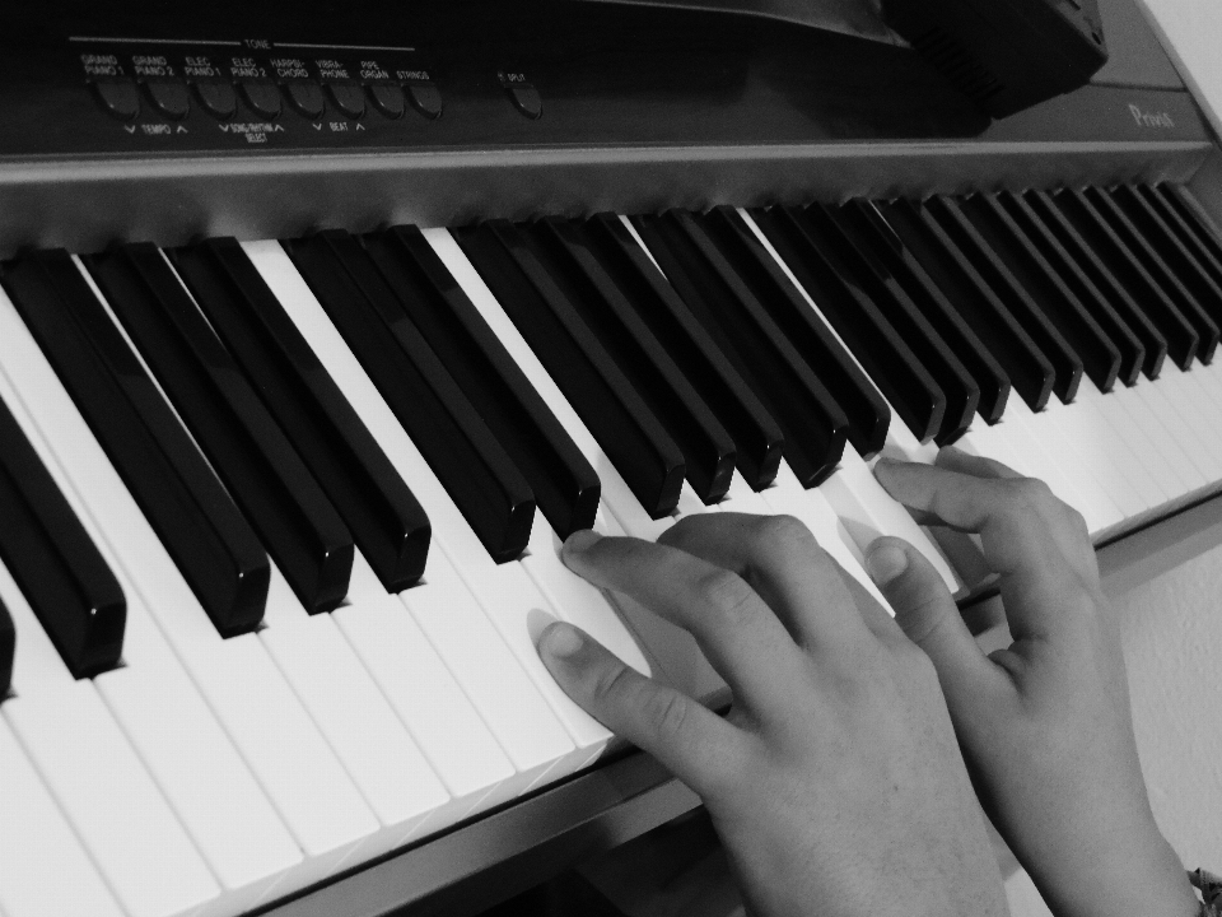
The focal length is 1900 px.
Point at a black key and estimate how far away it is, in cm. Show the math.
Location: (229, 424)
Opposite edges: (115, 248), (341, 600)
Apparent size = √((341 - 115)² + (600 - 248)²) = 418 px
True size ≈ 8.9 cm
Distance = focal length × true size / apparent size = 1900 × 8.9 / 418 = 40.5 cm
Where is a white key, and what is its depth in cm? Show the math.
Location: (441, 578)
Opposite edges: (273, 242), (555, 777)
Apparent size = √((555 - 273)² + (777 - 242)²) = 605 px
True size ≈ 13.2 cm
Distance = focal length × true size / apparent size = 1900 × 13.2 / 605 = 41.5 cm
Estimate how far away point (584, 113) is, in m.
0.505
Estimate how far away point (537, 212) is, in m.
0.508
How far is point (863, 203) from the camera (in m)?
0.612
